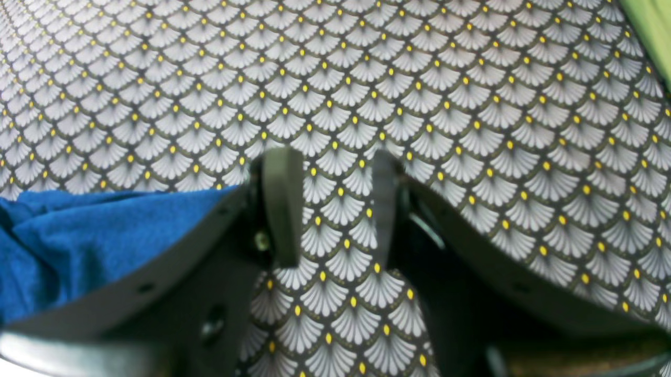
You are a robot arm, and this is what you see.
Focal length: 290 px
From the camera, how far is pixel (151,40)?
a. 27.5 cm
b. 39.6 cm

a

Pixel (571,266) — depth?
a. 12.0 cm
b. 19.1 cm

b

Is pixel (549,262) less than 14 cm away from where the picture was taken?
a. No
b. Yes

a

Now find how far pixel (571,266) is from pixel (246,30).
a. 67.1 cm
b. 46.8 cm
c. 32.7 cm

c

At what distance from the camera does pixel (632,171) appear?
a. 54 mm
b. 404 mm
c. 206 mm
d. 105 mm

c

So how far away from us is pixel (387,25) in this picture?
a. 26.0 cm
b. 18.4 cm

a

